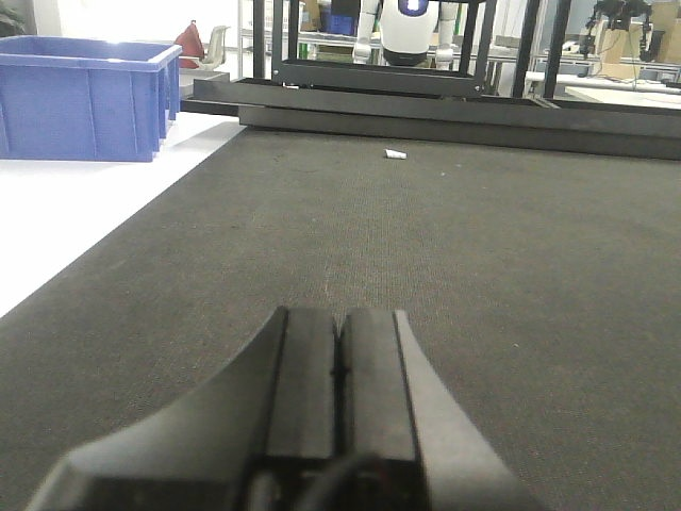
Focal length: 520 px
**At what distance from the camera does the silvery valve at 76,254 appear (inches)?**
I can't answer that: there isn't a silvery valve in the photo.

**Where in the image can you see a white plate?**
This image doesn't seem to have a white plate in it.

**How much distance separates the camera from pixel 84,122 (inches)?**
33 in

**Can the camera see the blue bin right now? Reply YES or NO.**
YES

